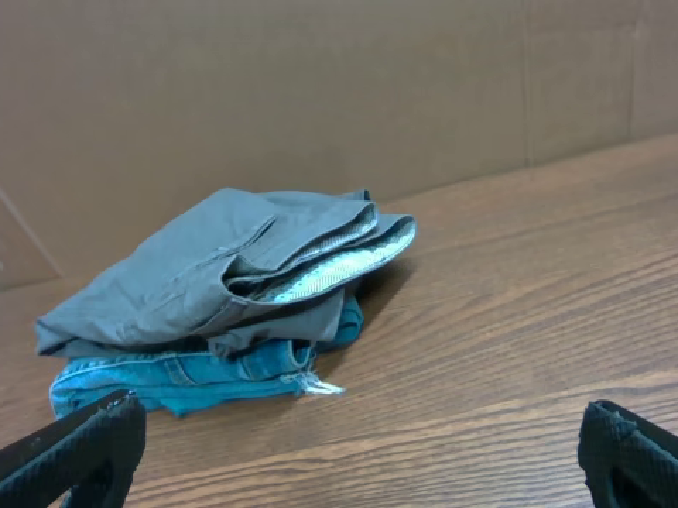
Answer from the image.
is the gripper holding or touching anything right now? no, the gripper's fingers are open and not holding anything.
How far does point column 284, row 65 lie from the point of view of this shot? 0.533 meters
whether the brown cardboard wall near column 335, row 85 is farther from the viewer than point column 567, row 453 yep
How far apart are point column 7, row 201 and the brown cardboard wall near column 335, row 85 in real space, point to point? 0.442 meters
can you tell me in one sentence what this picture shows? a folded grey garment sits on top of folded blue denim on a brown wood-grain surface, with a brown cardboard wall behind and dark gripper fingers at the bottom corners.
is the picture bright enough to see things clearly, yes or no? yes
